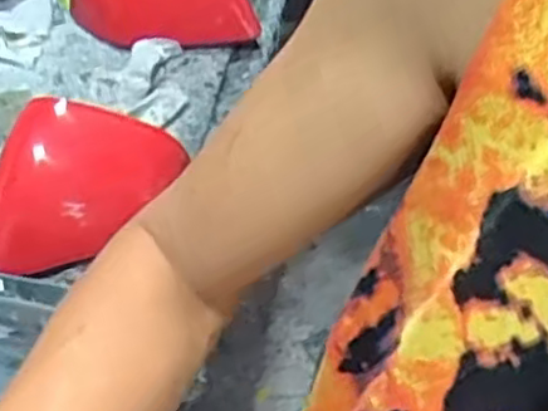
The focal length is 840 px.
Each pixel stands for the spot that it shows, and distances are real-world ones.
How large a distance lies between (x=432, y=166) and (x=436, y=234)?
0.023 m

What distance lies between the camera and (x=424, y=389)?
11.77 inches

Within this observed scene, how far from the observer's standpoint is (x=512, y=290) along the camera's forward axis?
265 mm

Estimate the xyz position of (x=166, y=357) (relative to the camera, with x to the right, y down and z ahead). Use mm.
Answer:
(-48, 68, 370)

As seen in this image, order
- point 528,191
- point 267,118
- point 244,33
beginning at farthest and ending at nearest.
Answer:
point 244,33 > point 267,118 > point 528,191

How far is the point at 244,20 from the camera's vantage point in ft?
3.774

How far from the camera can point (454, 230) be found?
0.941 feet

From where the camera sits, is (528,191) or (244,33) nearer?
(528,191)

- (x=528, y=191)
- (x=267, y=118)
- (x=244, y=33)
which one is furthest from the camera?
(x=244, y=33)

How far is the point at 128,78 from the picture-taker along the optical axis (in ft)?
3.239

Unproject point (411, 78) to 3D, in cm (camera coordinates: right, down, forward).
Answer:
(4.5, -4.2, 28.7)

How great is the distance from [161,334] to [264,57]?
745 millimetres

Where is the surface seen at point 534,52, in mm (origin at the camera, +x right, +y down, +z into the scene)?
(75, -44, 254)

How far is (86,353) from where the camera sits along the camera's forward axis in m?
0.343

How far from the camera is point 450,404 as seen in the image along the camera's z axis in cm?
28.9

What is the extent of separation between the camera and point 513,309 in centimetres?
26.5

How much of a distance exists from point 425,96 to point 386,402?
11.4cm

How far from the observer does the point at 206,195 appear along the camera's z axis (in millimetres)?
356

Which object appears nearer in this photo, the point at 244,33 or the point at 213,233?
the point at 213,233

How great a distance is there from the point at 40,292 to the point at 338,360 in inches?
15.21

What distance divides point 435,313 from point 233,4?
0.905 m

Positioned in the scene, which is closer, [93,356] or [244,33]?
[93,356]
